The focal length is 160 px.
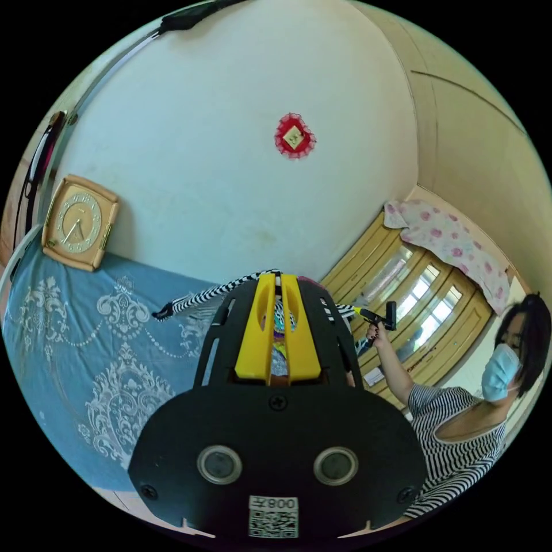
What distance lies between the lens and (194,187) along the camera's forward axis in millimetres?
1058

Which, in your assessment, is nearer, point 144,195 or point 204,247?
point 144,195

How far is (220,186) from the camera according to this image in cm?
117.4

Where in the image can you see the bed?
[63,339]

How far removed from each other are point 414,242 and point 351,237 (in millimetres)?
1211

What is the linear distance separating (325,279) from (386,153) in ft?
8.571

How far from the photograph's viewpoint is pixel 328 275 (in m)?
3.239

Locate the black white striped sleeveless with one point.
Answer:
[200, 296]

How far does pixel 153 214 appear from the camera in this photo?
0.995 m

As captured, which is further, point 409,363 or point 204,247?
point 409,363

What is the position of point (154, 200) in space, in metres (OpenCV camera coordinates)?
(-0.939, -0.615, 0.935)

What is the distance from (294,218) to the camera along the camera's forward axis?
1859 millimetres

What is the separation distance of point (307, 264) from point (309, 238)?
53.3 cm

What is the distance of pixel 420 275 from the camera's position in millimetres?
2175

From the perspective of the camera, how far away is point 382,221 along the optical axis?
8.850 ft

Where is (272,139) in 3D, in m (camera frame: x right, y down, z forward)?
(-0.045, -1.228, 1.091)

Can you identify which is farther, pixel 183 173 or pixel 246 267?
pixel 246 267

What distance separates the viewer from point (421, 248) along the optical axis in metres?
2.207

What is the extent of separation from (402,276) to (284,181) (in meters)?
2.539
